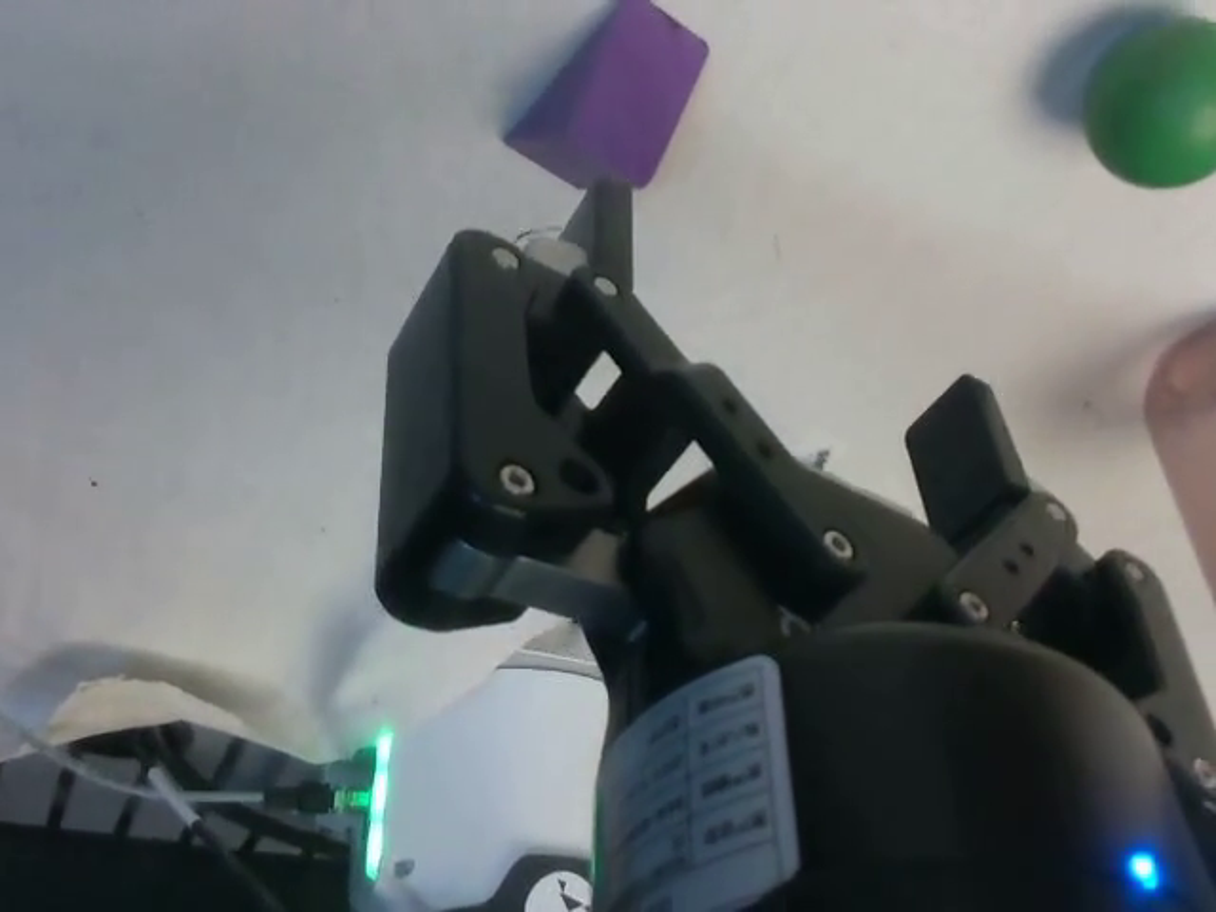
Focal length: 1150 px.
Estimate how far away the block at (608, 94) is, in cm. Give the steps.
Real size ≈ 3.4 cm
Endpoints: (566, 63), (669, 139)
Apparent size = sqrt((669 - 566)^2 + (139 - 63)^2) = 128 px
Distance = focal length * real size / apparent size = 1150 * 3.4 / 128 = 30.5 cm
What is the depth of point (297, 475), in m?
0.45
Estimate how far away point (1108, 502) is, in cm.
48.9
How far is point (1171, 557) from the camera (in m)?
0.53
